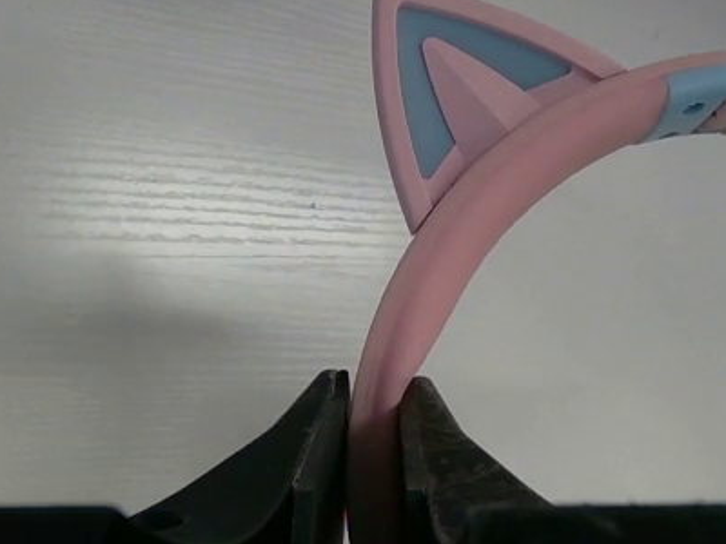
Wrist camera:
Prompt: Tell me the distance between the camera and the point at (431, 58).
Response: 5.4in

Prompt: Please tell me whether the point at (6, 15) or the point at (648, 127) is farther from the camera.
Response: The point at (6, 15)

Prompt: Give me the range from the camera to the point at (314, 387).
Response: 5.3in

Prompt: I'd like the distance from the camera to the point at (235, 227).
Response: 11.8in

